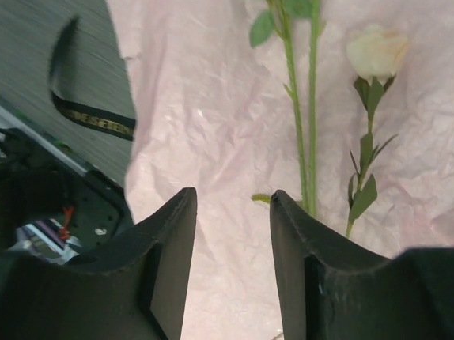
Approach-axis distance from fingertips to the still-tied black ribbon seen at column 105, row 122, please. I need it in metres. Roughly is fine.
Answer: Roughly 0.20 m.
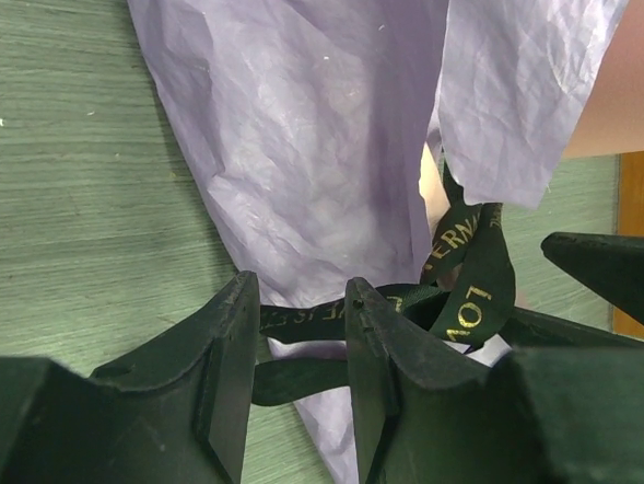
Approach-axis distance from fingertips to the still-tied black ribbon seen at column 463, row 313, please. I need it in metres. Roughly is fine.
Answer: Roughly 0.01 m.
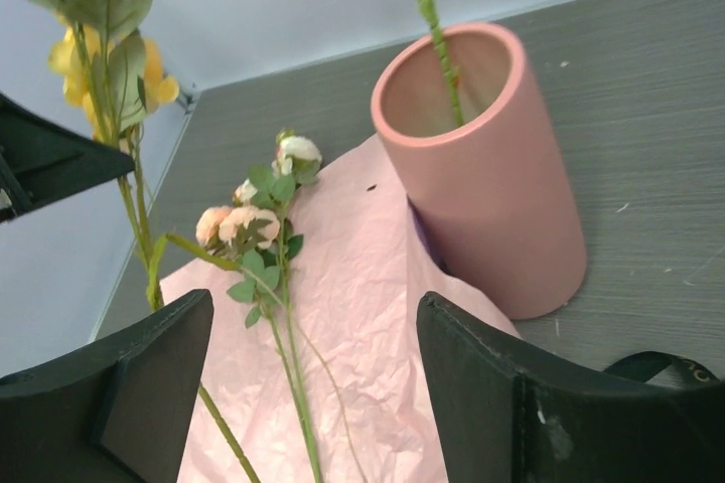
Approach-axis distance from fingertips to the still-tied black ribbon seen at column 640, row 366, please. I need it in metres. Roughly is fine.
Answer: Roughly 0.07 m.
